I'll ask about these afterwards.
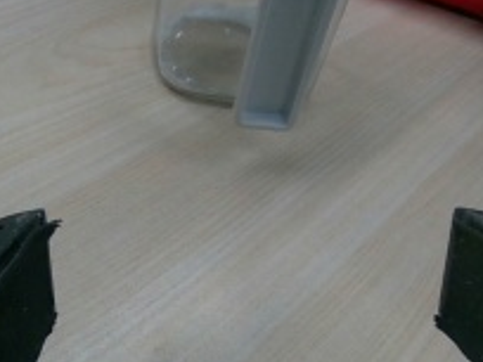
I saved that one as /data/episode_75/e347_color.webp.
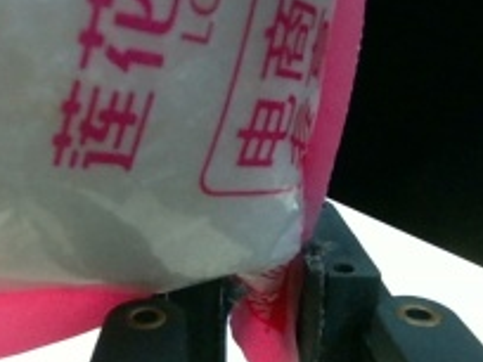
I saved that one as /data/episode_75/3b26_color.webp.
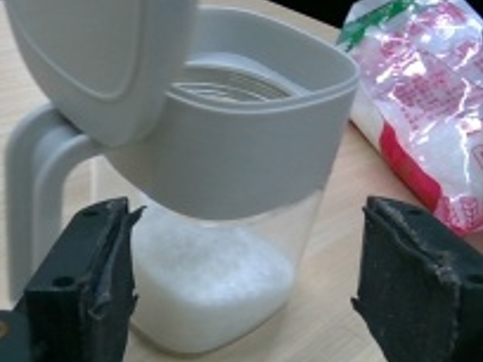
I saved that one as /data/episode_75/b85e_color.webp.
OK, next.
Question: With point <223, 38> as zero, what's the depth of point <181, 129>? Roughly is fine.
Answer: -6 cm.

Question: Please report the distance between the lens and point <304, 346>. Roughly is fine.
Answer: 20 cm.

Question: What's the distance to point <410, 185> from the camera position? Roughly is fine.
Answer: 30 cm.

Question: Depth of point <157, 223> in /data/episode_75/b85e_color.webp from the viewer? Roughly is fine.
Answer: 16 cm.

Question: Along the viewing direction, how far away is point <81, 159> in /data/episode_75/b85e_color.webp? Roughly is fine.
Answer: 13 cm.

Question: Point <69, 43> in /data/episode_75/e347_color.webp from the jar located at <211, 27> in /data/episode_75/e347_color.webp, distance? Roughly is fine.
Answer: 8 cm.

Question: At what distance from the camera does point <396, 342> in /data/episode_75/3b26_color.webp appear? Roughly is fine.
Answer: 7 cm.

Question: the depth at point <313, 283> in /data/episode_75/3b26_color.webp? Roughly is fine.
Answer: 8 cm.

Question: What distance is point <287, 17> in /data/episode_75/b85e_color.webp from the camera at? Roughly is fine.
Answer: 58 cm.

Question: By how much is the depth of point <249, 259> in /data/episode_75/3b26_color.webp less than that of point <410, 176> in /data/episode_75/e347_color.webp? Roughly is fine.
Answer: 14 cm.

